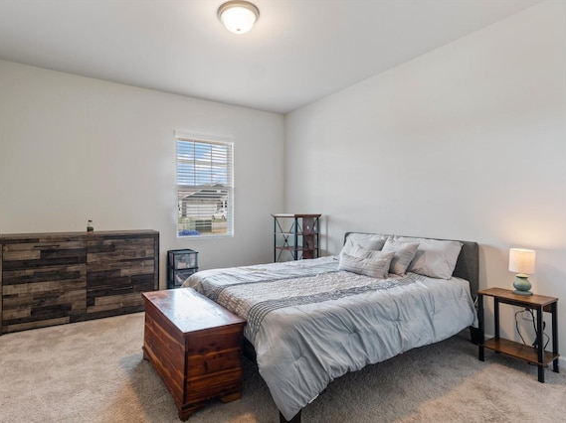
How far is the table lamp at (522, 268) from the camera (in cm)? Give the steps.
Opposite edges: (522, 248), (520, 294)
True size ≈ 36.3 cm
Apparent size = √((522 - 520)² + (294 - 248)²) = 46 px
Focal length ≈ 320 px
Distance from the camera = focal length × true size / apparent size = 320 × 36.3 / 46 = 252.5 cm
